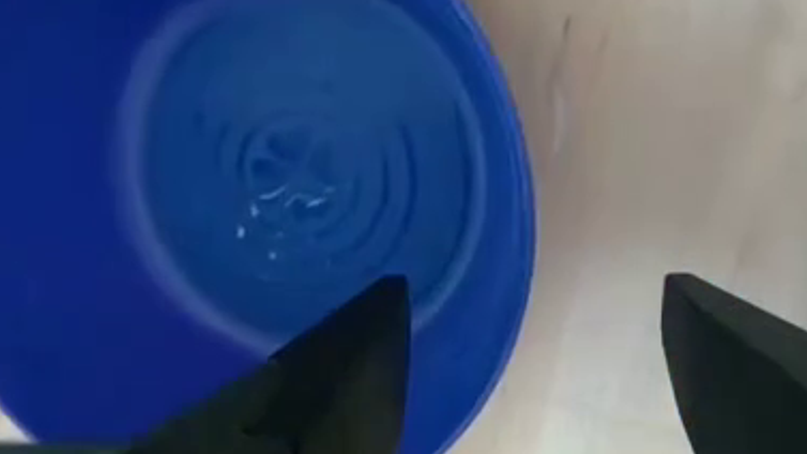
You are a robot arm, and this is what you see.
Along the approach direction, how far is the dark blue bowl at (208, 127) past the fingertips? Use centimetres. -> Approx. 6.3 centimetres
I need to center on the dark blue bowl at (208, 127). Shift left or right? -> Left
